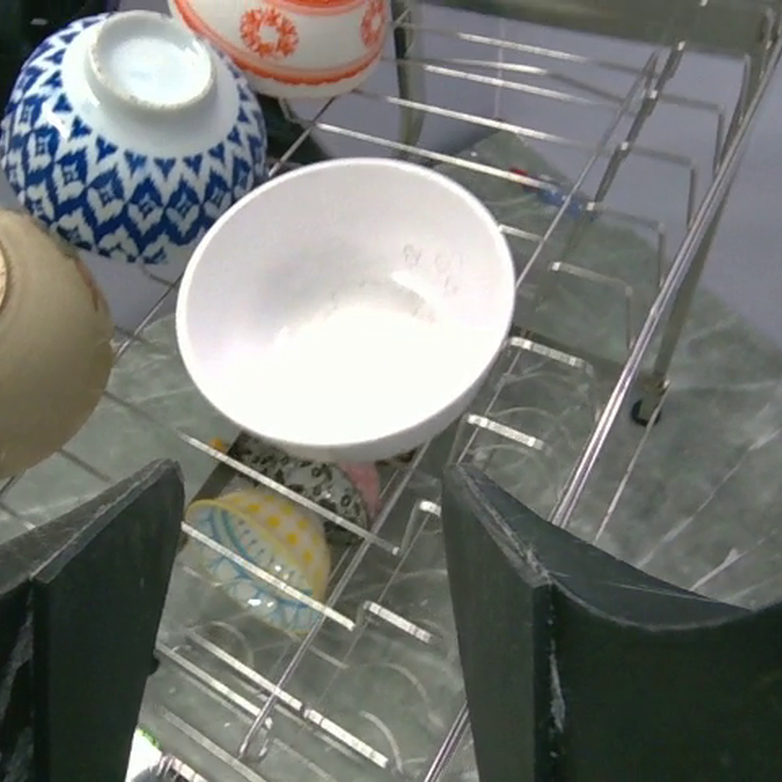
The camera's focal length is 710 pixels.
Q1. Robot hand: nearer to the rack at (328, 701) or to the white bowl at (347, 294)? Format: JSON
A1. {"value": "white bowl"}

